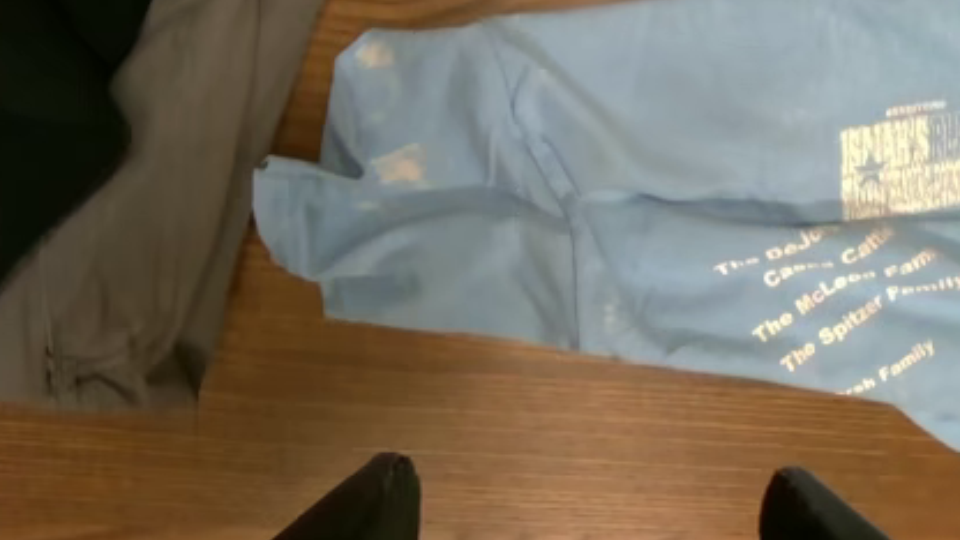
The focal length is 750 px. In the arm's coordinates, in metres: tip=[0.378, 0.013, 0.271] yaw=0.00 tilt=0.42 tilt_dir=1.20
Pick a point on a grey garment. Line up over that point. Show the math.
Grey garment: at (201, 135)
Going straight down, the gripper lands at: (505, 258)
Error right in the picture: about -0.113 m
Error up in the picture: about 0.054 m
Picture right, in the arm's axes = (cos(yaw), sin(yaw)) = (cos(0.00), sin(0.00)) = (1.000, 0.000)
Picture up, in the arm's axes = (-sin(yaw), cos(yaw)) = (0.000, 1.000)
Move = error right * picture right + error up * picture up = -0.113 * (1.000, 0.000) + 0.054 * (0.000, 1.000) = (-0.113, 0.054) m
Target = tip + move = (0.378, 0.013) + (-0.113, 0.054) = (0.265, 0.067) m
Distance to move = sqrt((-0.113)^2 + 0.054^2) = 0.125 m
Already lined up (within 0.02 m)? 0.125 >= 0.02, so no
